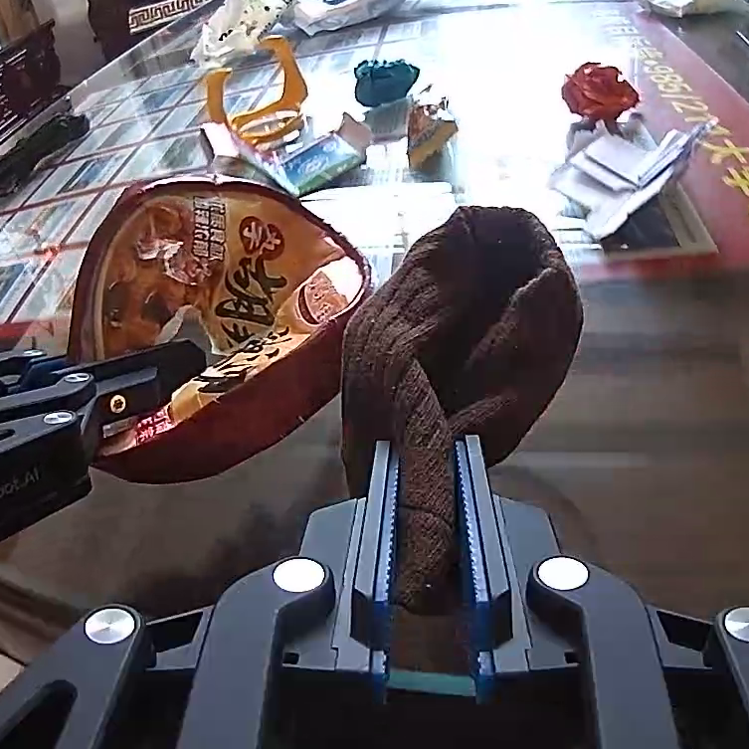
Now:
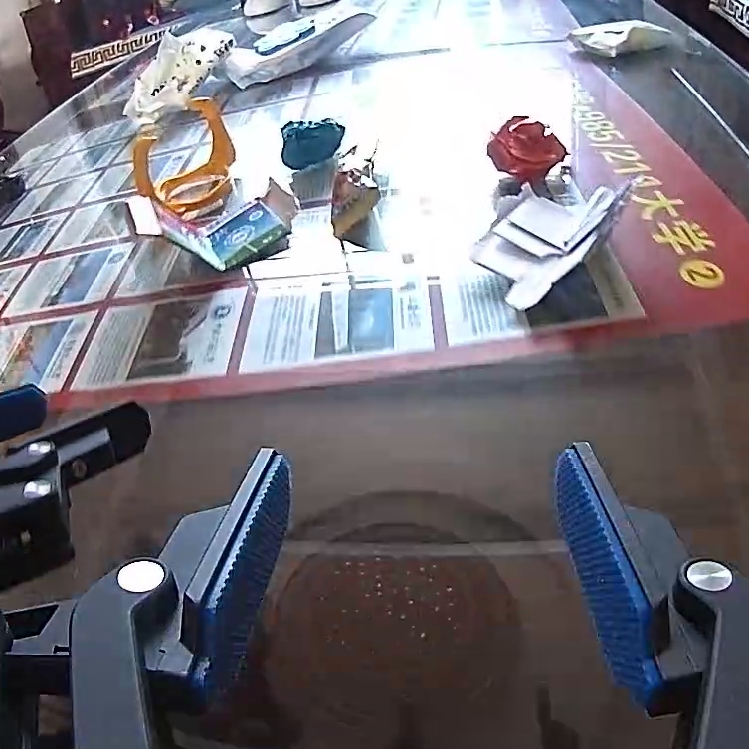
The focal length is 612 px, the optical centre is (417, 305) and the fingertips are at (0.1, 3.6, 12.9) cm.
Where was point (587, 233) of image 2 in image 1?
[661, 170]
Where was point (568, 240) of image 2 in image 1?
[642, 175]
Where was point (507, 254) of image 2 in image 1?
[583, 185]
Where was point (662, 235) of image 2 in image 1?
[732, 178]
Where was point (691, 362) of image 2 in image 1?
out of view
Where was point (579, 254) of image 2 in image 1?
[653, 190]
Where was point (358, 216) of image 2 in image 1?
[433, 148]
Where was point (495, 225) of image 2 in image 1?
[571, 157]
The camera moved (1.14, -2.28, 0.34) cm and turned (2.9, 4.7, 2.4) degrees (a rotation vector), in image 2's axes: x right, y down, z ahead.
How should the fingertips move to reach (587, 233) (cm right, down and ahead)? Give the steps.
Same point in image 1: (661, 170)
Lens distortion: too large to triangulate
Depth: about 30.2 cm
Right of the camera: about 8.6 cm
Down from the camera: about -3.7 cm
From the fingertips = (right, down, depth) - fingertips = (8.6, -3.7, 30.2) - (0.1, 3.6, 12.9) = (8.5, -7.3, 17.3) cm
Would closing now pinch that exact spot? no
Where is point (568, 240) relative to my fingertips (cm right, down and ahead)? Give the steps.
Same point in image 1: (642, 175)
Lens distortion: too large to triangulate
Depth: about 31.2 cm
Right of the camera: about 7.9 cm
Down from the camera: about -3.4 cm
From the fingertips = (right, down, depth) - fingertips = (7.9, -3.4, 31.2) - (0.1, 3.6, 12.9) = (7.8, -7.0, 18.3) cm
Would closing now pinch that exact spot? no
